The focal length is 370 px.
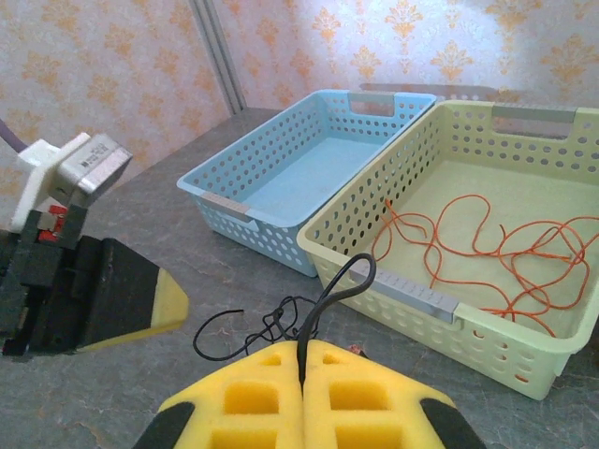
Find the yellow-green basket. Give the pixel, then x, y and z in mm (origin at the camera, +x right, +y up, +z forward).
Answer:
(412, 299), at (72, -52, 242)

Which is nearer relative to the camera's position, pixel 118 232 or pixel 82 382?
pixel 82 382

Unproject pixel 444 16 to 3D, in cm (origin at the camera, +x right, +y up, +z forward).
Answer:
(19.1, 27.8, 49.2)

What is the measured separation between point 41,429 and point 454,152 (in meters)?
0.533

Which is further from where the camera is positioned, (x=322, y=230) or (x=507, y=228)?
(x=507, y=228)

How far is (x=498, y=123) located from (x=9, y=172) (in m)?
0.718

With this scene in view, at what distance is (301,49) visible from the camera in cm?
67.3

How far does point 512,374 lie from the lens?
0.241 metres

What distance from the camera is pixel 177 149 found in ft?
2.614

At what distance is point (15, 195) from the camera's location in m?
0.594

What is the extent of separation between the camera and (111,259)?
0.655ft

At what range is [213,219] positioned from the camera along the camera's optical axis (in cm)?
45.9

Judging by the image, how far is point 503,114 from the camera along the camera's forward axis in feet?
1.353

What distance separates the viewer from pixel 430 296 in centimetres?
23.6

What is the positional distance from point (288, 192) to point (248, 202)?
0.060m

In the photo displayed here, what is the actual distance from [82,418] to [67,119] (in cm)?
51.0

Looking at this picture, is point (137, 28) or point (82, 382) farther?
point (137, 28)

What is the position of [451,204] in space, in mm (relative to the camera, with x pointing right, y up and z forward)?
(171, 20, 420)
